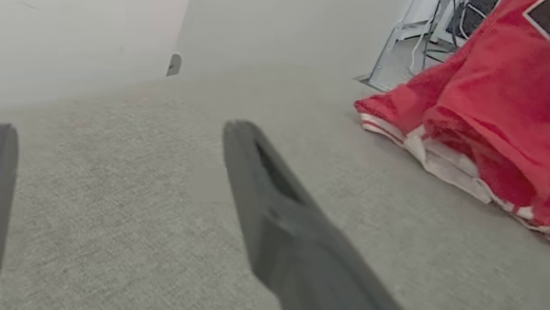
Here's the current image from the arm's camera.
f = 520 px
Of the surface at (442, 210) and the surface at (69, 58), the one in front from the camera's view is the surface at (442, 210).
The surface at (167, 272) has a depth from the camera of 237 mm.
Relative to the camera, the surface at (87, 153) sits at a depth of 288 mm.
